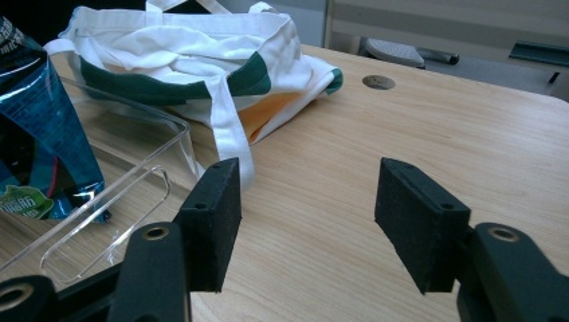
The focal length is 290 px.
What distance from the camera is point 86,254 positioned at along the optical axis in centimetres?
22.1

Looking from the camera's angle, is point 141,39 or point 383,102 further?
point 141,39

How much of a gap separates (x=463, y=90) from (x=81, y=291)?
19.51 inches

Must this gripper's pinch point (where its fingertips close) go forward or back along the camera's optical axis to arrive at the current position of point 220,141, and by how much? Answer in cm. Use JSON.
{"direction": "forward", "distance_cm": 10.9}

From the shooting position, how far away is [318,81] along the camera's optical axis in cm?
35.7

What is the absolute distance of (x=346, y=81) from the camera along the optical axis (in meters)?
0.447

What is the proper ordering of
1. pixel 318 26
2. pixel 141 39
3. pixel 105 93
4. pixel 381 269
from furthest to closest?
pixel 318 26 → pixel 141 39 → pixel 105 93 → pixel 381 269

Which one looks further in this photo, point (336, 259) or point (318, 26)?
point (318, 26)

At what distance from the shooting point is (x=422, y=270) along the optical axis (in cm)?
7.7

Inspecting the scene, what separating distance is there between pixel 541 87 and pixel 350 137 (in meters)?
1.921

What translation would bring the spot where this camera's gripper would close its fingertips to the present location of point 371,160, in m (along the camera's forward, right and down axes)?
(0.196, 0.083, -0.007)

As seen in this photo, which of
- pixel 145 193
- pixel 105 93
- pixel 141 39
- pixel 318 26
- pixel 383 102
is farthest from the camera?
pixel 318 26

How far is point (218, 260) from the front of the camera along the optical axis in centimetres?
7.5

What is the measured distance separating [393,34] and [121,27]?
1.241 meters

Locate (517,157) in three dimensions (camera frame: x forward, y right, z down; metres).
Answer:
(0.311, 0.251, -0.003)

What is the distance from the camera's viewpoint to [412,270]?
3.21 inches

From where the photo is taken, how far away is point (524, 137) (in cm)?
33.9

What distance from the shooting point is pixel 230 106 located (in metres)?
0.227

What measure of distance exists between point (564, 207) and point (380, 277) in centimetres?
19.4

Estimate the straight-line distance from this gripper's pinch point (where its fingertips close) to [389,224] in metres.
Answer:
0.034

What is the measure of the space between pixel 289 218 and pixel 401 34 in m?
1.347

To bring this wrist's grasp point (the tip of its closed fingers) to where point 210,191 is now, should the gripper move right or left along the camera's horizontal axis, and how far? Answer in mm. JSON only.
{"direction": "left", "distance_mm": 29}

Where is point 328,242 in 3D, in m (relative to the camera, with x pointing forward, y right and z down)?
(0.232, 0.035, 0.065)

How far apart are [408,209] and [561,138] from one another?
1.275ft

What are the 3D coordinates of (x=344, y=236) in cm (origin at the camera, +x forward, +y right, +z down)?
(23.6, 4.9, 6.2)

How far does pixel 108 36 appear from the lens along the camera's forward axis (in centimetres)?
40.8

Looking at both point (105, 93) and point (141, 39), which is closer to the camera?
point (105, 93)
